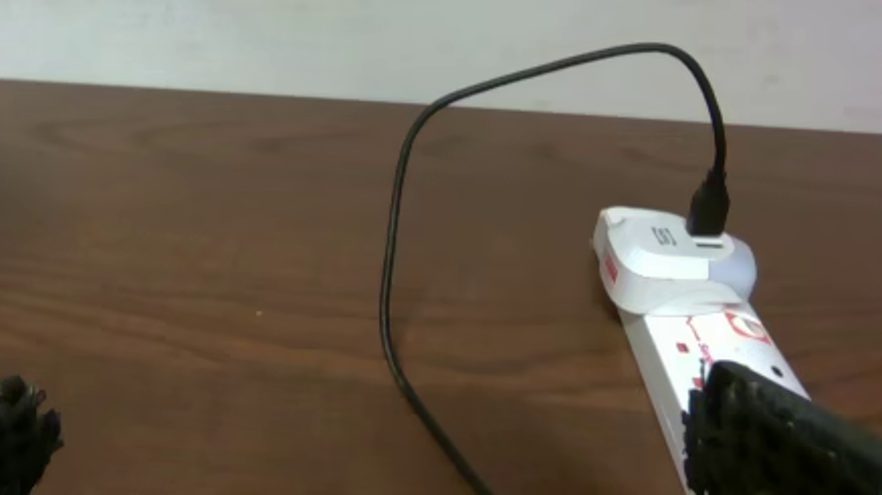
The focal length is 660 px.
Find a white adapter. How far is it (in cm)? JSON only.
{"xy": [679, 277], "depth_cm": 32.7}
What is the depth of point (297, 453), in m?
0.288
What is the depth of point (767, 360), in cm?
30.7
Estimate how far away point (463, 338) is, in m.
0.349
